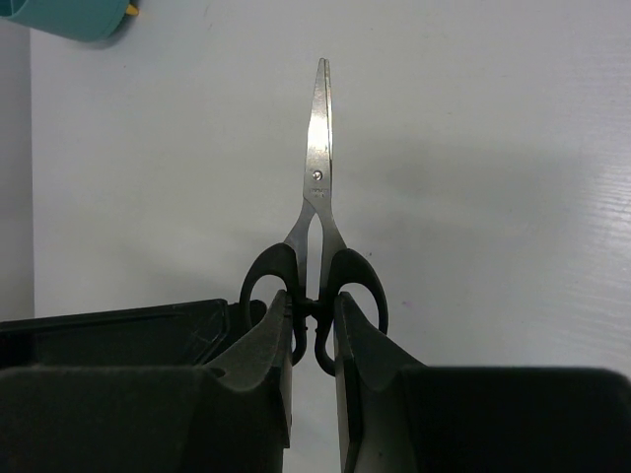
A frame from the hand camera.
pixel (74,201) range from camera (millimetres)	505
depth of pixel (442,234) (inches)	10.3
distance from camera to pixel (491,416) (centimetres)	3.1
